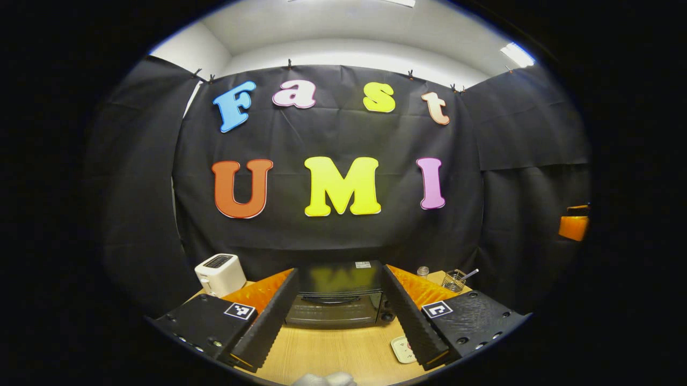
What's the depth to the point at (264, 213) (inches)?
26.1 inches

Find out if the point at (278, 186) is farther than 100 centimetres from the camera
no

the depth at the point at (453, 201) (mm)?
772 millimetres

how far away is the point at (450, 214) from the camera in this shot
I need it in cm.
76.6 centimetres

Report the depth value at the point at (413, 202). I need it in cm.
74.8 centimetres

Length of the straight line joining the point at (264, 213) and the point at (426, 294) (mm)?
691 millimetres

